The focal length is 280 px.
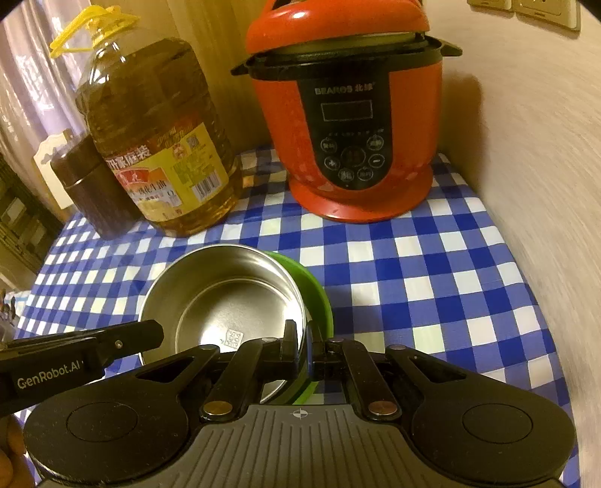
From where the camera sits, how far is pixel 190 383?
68 millimetres

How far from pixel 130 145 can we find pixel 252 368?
30.9cm

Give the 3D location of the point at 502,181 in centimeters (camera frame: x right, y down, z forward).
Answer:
(24.4, -9.4, 26.6)

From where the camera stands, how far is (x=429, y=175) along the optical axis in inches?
13.45

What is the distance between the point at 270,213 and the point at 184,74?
221mm

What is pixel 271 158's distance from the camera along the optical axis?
465mm

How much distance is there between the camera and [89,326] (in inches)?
12.86

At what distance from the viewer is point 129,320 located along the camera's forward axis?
0.320 meters

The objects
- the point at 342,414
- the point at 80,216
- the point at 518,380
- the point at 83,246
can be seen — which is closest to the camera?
the point at 342,414

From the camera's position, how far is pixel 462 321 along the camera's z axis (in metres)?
0.231

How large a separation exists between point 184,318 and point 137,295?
215 mm

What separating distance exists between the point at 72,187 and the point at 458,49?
23.34 inches

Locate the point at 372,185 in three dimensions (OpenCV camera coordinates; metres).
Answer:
(0.075, -0.077, 0.278)

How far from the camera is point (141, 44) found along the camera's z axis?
8.47 inches

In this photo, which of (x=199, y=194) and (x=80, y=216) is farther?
(x=80, y=216)

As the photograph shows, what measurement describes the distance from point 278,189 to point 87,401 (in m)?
0.393

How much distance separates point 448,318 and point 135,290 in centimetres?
39.3

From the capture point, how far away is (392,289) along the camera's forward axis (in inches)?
10.76

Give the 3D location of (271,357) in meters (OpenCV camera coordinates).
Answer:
(-0.010, 0.036, 0.099)

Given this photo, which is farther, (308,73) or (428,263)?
(428,263)

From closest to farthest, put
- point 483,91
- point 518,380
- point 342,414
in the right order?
point 342,414, point 518,380, point 483,91

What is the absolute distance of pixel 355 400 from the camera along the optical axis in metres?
0.064
